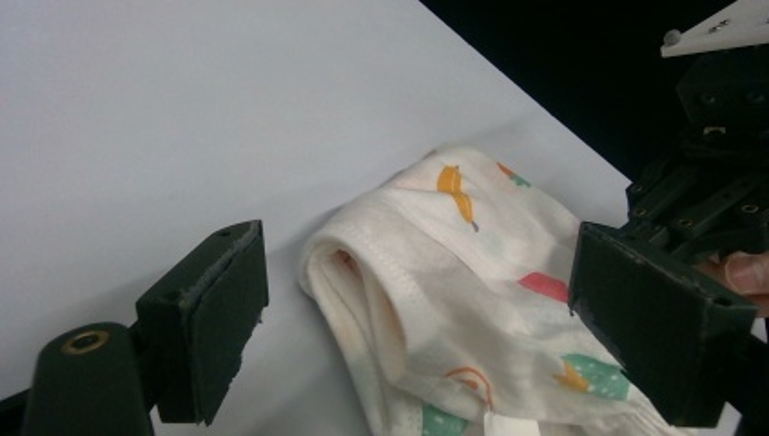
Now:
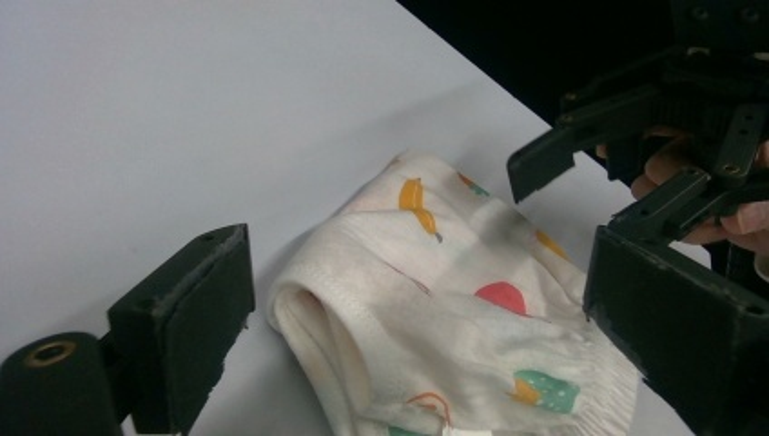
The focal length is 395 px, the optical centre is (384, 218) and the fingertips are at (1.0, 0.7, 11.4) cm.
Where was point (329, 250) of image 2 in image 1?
[368, 214]
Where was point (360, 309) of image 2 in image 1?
[399, 272]
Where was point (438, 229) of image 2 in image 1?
[474, 218]
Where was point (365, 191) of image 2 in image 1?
[403, 174]
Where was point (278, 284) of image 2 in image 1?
[314, 239]
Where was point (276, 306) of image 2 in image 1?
[309, 265]
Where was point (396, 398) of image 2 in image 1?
[434, 369]
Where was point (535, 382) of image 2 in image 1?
[583, 369]
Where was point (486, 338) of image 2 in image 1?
[529, 322]
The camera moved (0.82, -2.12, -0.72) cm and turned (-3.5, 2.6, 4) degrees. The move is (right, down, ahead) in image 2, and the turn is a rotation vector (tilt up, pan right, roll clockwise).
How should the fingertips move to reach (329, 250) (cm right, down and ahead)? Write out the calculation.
Same point in image 1: (368, 214)
Lens distortion: small
With the camera's turn undone = (368, 214) rotated by (3.5, -2.6, -4) degrees = (349, 192)
Disparity in y = 192 − 250 = -58 px
Pixels from centre = 192 − 218 = -26 px
Depth = (focal length × move down − pixels from centre × move ahead) ÷ disparity = (395 × (-2.12) − (-26) × (-0.72)) ÷ (-58) = (-837.4 − 18.72) ÷ (-58) = -856.12 ÷ (-58) = 14.8 cm
Right of the camera = (x − centre x) × depth ÷ focal length = (329 − 384) × 14.8 ÷ 395 = -2.1 cm
Down from the camera = (y − centre y) × depth ÷ focal length = (250 − 218) × 14.8 ÷ 395 = 1.2 cm
Offset = (right, down, depth) − fingertips = (-2.1, 1.2, 14.8) − (1.0, 0.7, 11.4) = (-3.1, 0.5, 3.4) cm
If I closed now, would that point be between the fingertips? no
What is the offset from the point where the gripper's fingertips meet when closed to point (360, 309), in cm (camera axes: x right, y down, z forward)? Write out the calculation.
Same point in image 1: (399, 272)
Lens distortion: small
With the camera's turn undone = (399, 272) rotated by (3.5, -2.6, -4) degrees = (384, 247)
Disparity in y = 247 − 309 = -62 px
Pixels from centre = 247 − 218 = 29 px
Depth = (focal length × move down − pixels from centre × move ahead) ÷ disparity = (395 × (-2.12) − 29 × (-0.72)) ÷ (-62) = (-837.4 − (-20.88)) ÷ (-62) = -816.52 ÷ (-62) = 13.2 cm
Right of the camera = (x − centre x) × depth ÷ focal length = (360 − 384) × 13.2 ÷ 395 = -0.8 cm
Down from the camera = (y − centre y) × depth ÷ focal length = (309 − 218) × 13.2 ÷ 395 = 3.0 cm
Offset = (right, down, depth) − fingertips = (-0.8, 3.0, 13.2) − (1.0, 0.7, 11.4) = (-1.8, 2.3, 1.8) cm
If I closed now, would that point be between the fingertips? no
